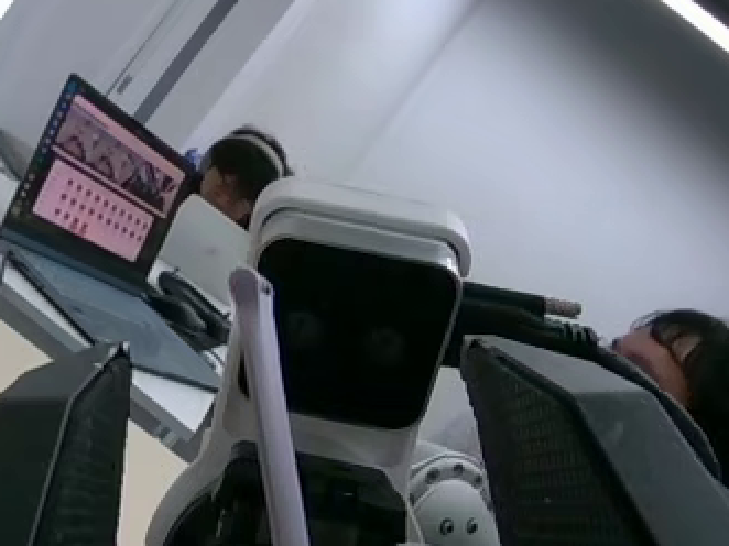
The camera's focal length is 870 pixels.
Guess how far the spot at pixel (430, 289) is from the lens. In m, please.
About 0.170 m
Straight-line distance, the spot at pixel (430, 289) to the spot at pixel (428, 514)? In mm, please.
About 159 mm
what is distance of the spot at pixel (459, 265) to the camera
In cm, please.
About 17.6 cm
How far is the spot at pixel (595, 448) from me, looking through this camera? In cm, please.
About 7.4 cm
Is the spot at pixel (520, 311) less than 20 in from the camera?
Yes
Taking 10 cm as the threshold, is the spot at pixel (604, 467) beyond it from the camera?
No
